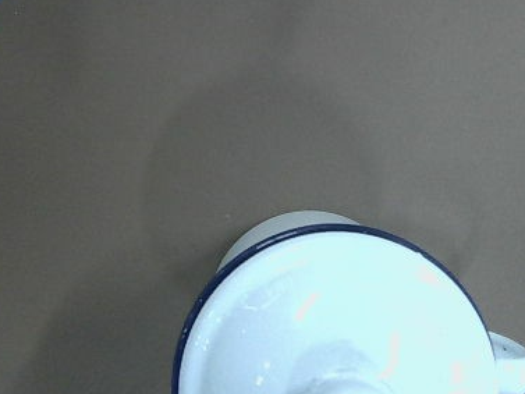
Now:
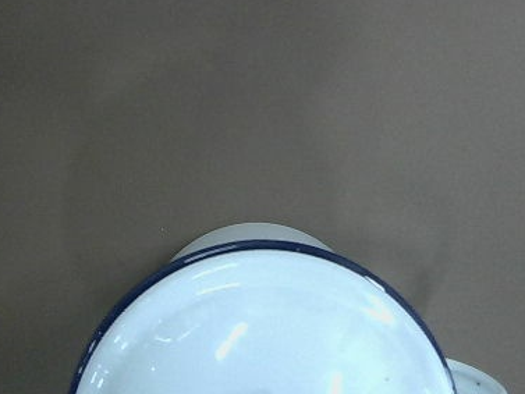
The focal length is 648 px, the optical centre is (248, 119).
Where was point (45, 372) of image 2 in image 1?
[126, 339]
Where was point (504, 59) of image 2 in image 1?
out of view
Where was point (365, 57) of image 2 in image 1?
[406, 68]
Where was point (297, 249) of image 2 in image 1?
[363, 231]
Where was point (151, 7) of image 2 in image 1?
[219, 23]
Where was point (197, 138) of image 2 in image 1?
[259, 137]
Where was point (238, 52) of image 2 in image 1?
[295, 62]
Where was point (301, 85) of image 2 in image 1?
[350, 92]
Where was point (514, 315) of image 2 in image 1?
out of view
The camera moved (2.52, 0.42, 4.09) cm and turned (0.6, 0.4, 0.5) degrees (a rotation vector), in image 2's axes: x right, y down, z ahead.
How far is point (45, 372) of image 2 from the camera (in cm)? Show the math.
Match in image 1: (126, 339)
Lens distortion: small
With the camera's turn undone = (126, 339) rotated by (-0.6, -0.4, -0.5) degrees = (123, 348)
Disparity in x = 123 − 45 = 78 px
Pixels from centre = 123 − 248 = -125 px
Depth = (focal length × move right − pixels from centre × move ahead) / disparity = (648 × 2.52 − (-125) × 4.09) / 78 = (1632.96 − (-511.25)) / 78 = 2144.21 / 78 = 27.5 cm
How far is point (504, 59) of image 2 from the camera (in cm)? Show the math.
Match in image 1: out of view, so can't triangulate
Depth ≈ 28.0 cm
